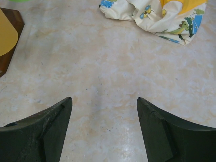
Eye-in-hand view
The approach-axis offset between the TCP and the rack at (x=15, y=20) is 0.270 m.
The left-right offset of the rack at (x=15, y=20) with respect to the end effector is 0.242 m to the left.
